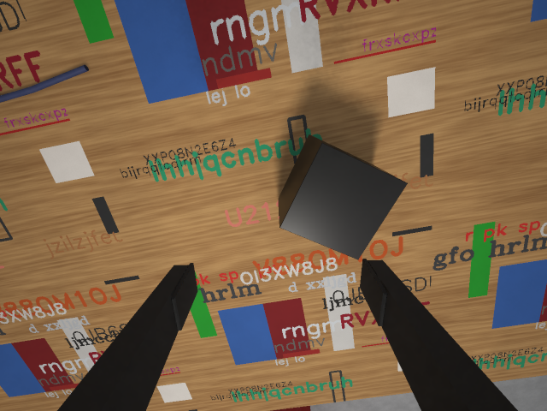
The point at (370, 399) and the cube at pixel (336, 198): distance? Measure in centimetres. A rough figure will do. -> About 163 centimetres.
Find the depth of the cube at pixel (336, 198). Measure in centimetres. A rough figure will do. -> About 15 centimetres.
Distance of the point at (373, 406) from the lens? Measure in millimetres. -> About 1361 millimetres.
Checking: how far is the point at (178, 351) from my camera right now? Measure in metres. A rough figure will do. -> About 0.27 metres.
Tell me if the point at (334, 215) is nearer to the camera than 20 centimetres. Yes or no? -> Yes.
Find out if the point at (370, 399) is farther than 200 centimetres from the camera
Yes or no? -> No.
